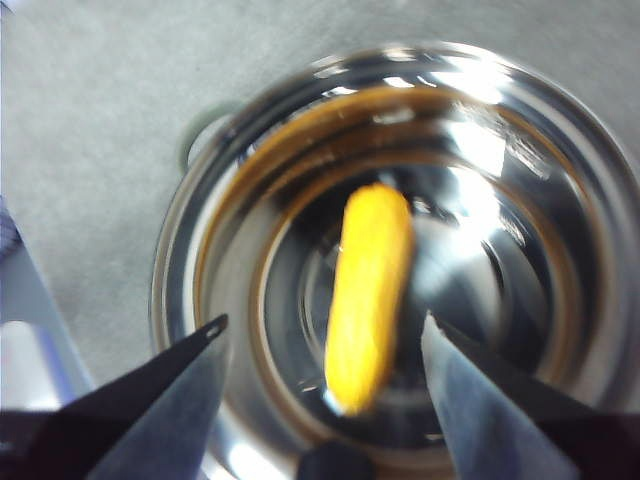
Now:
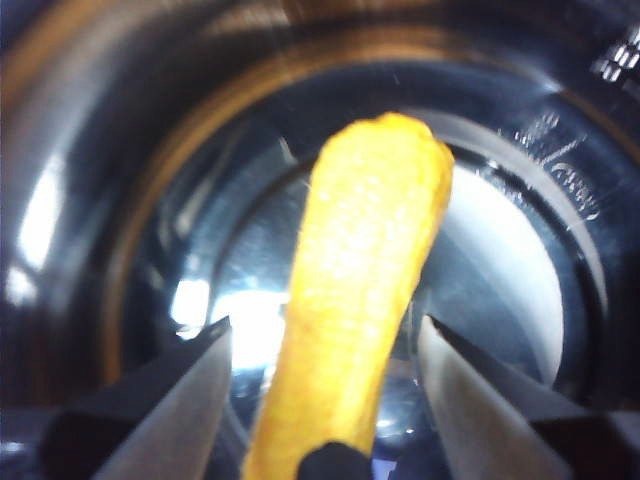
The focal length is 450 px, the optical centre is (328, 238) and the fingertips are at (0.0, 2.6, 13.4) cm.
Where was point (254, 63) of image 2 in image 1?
[314, 182]
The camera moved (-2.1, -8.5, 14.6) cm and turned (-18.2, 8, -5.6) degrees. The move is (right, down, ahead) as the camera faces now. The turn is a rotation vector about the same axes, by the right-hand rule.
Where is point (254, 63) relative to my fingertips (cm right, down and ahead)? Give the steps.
Match in image 1: (314, 182)
Lens distortion: small
Corrected for the turn = (314, 182) rotated by (18.2, -8, 5.6) degrees = (259, 19)
Parallax in y = 19 - 63 = -44 px
Pixels from centre = 19 - 238 = -219 px
Depth = (focal length * move down - pixels from centre * move ahead) / parallax = (450 * (-8.5) - (-219) * 14.6) / (-44) = (-3825 - (-3197.4)) / (-44) = -627.6 / (-44) = 14.3 cm
Right of the camera = (x - centre x) * depth / focal length = (254 - 328) * 14.3 / 450 = -2.4 cm
Down from the camera = (y - centre y) * depth / focal length = (63 - 238) * 14.3 / 450 = -5.6 cm
Offset = (right, down, depth) - fingertips = (-2.4, -5.6, 14.3) - (0.0, 2.6, 13.4) = (-2.4, -8.2, 0.9) cm
Is that point where the fingertips would close? no
